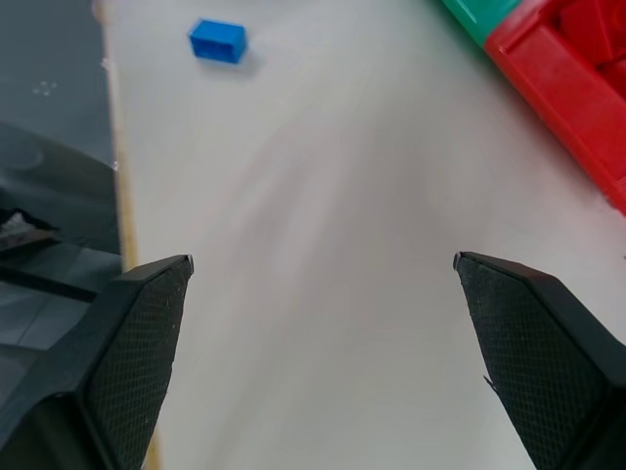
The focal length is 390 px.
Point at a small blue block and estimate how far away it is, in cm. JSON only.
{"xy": [216, 41], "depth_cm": 24.1}
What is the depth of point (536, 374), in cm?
6.9
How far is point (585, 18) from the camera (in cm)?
18.9
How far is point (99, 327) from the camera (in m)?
0.063
